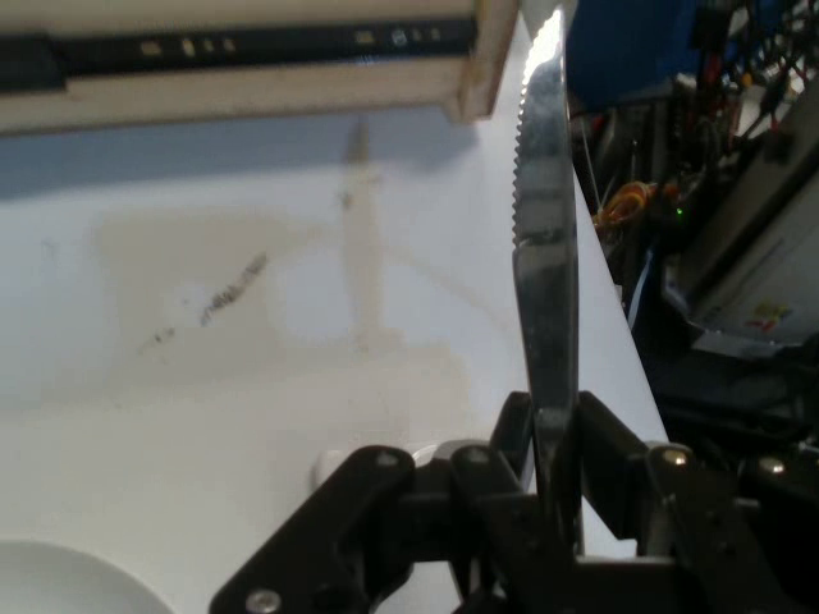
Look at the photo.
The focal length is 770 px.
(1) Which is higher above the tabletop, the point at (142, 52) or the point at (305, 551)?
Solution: point at (305, 551)
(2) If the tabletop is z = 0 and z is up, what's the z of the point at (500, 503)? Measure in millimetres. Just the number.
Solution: 212
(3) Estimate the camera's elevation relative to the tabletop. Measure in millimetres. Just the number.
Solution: 328
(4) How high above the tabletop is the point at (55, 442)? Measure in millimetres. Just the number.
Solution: 0
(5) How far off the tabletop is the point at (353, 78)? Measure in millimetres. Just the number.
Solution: 47
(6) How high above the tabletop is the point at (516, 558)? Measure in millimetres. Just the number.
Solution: 223
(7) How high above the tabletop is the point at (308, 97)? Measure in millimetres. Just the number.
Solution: 33
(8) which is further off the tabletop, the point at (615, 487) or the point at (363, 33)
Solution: point at (615, 487)
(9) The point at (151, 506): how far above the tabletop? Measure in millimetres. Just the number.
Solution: 0
